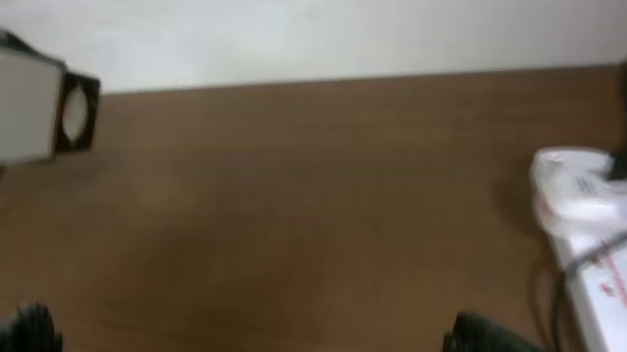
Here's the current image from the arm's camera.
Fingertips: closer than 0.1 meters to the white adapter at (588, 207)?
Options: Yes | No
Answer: No
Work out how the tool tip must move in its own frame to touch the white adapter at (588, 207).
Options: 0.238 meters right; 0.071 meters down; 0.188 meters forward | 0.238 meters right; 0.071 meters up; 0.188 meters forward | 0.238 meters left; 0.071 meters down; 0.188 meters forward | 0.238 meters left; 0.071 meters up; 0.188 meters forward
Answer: 0.238 meters right; 0.071 meters down; 0.188 meters forward
